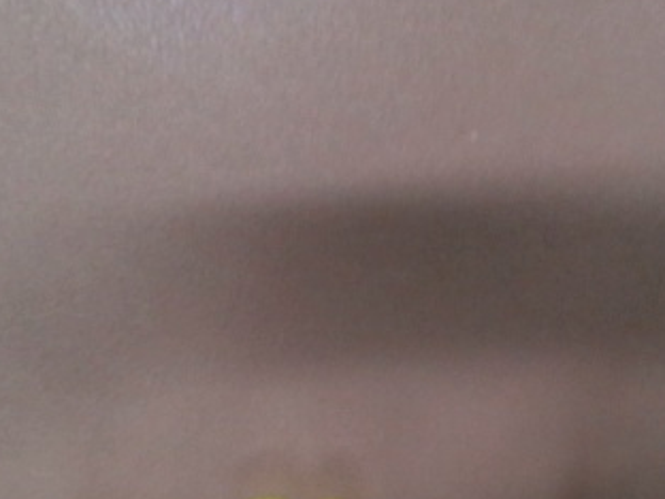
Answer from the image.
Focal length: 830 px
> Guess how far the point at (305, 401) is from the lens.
5.7 inches.
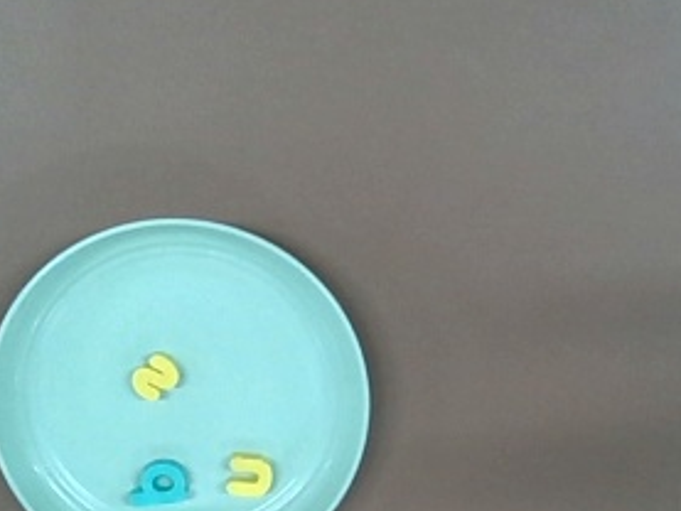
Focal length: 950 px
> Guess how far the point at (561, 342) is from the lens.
20.6 inches.
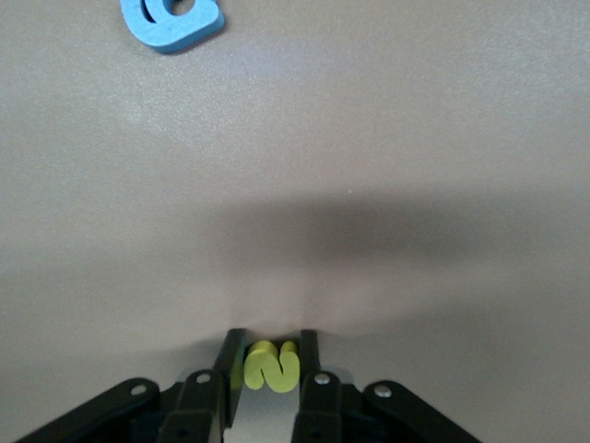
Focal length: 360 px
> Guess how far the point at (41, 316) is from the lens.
6.1 inches.
